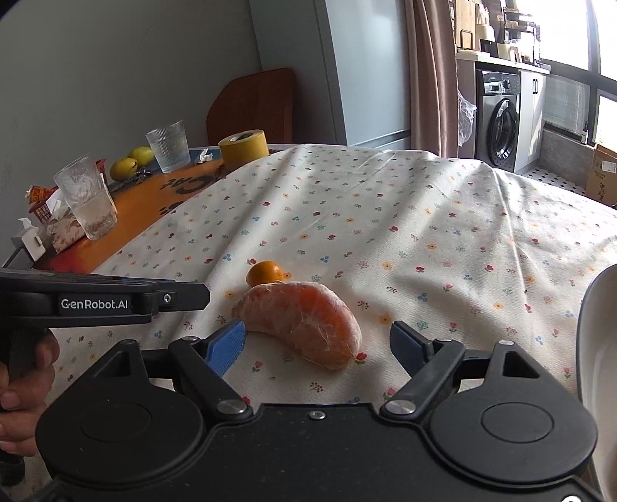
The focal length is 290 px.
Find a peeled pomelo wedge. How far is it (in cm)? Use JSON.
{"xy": [303, 314], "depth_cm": 17.1}
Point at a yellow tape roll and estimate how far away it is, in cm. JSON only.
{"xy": [241, 148], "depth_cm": 42.6}
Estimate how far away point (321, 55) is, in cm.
75.9
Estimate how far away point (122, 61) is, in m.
0.754
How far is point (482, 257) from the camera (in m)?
0.207
